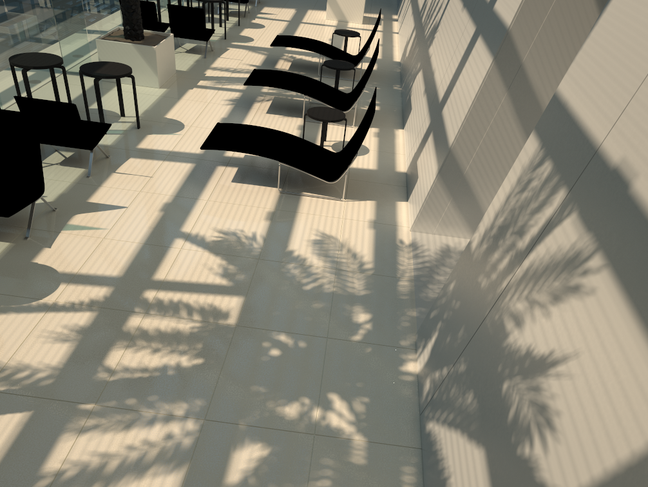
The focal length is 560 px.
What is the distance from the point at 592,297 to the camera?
2616 mm

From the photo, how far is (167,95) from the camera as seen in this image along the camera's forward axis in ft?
32.9

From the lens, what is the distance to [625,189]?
271cm

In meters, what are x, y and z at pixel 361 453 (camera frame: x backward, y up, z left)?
(-3.87, -1.50, -0.27)

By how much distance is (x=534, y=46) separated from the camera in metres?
5.74

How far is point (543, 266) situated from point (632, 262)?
78 cm

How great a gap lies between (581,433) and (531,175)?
2.02 m

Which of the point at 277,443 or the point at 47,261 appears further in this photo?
the point at 47,261

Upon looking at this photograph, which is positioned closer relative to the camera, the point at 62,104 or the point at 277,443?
the point at 277,443

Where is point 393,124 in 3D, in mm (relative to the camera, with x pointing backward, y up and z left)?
(-9939, 1943, -1172)

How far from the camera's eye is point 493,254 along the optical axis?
13.1 ft

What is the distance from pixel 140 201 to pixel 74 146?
1.15 m

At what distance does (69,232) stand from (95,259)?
62 centimetres

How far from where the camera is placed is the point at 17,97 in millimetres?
6738

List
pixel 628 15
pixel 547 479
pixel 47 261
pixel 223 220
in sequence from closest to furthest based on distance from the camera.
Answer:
pixel 547 479 < pixel 628 15 < pixel 47 261 < pixel 223 220

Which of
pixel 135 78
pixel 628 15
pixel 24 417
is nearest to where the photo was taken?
pixel 628 15

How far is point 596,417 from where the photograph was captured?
2.24m

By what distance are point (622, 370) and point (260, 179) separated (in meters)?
5.91

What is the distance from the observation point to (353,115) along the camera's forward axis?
33.3 feet

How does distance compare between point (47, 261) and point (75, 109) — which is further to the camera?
point (75, 109)

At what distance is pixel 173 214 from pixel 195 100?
395cm

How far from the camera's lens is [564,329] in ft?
8.98

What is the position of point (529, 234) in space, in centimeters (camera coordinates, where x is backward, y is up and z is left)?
(-354, 5, -127)
